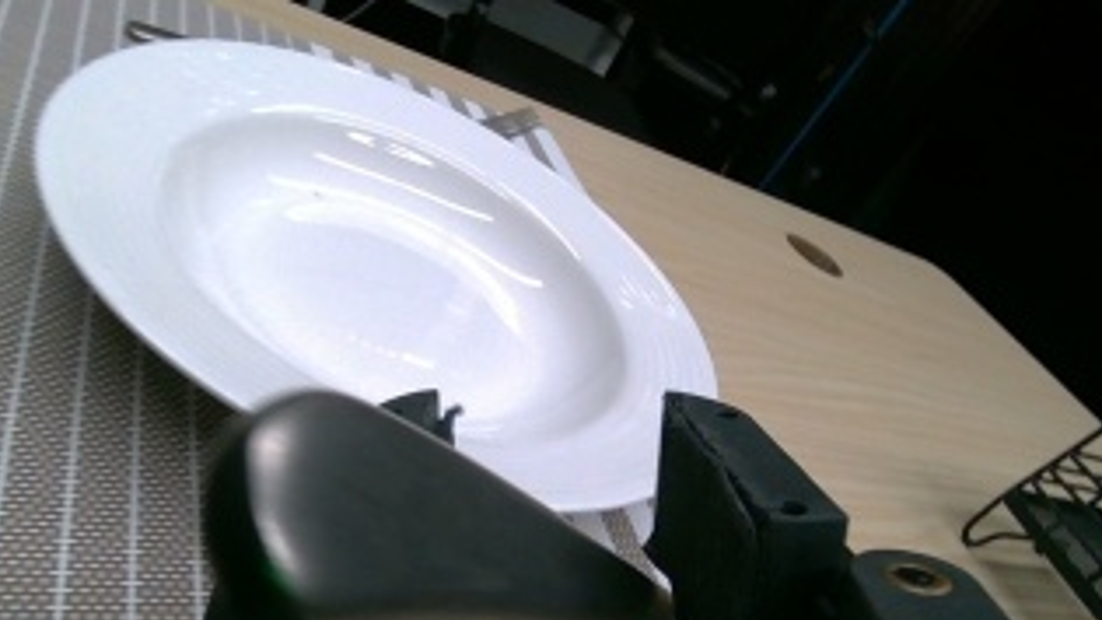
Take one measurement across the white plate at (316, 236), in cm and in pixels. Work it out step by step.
Real span ~ 20.2 cm
Opposite edges: (38, 152), (712, 377)
Apparent span = sqrt((712 - 38)**2 + (377 - 152)**2) = 711 px
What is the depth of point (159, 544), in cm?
16.2
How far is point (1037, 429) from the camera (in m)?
0.506
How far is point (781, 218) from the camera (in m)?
0.579
